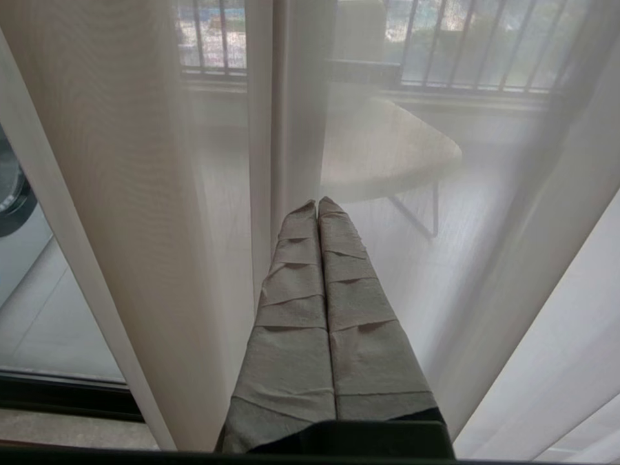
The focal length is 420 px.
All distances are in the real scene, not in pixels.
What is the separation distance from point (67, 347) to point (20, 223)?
43.4cm

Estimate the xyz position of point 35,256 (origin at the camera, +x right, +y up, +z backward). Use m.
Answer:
(-0.958, -0.086, -1.388)

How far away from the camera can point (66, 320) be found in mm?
1285

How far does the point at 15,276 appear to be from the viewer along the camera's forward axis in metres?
1.303

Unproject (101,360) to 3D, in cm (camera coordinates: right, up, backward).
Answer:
(-61.7, -38.3, -119.0)

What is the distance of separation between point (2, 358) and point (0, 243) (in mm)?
347

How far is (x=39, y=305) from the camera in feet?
4.316

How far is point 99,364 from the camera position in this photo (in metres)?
1.188

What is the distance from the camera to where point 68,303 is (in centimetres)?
132.9

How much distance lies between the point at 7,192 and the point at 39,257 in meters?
0.300

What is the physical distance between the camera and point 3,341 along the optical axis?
1.217 meters

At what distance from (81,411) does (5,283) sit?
1.726ft

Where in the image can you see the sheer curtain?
(137, 226)

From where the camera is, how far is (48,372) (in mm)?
1148

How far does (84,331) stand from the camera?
1.258 meters
